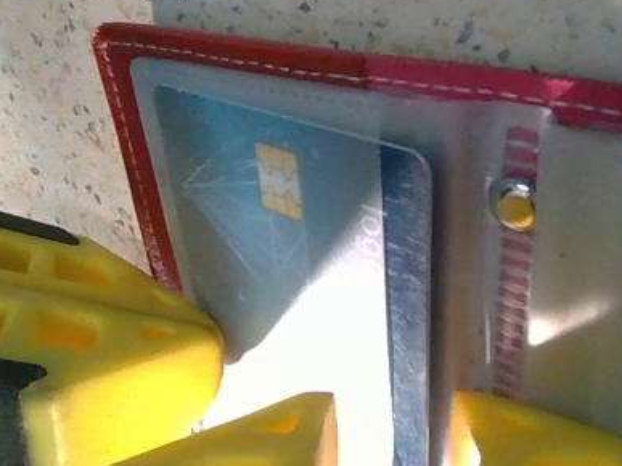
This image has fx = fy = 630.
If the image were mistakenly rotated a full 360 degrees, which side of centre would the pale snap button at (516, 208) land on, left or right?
right
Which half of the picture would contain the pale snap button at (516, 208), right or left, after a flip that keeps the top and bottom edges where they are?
left
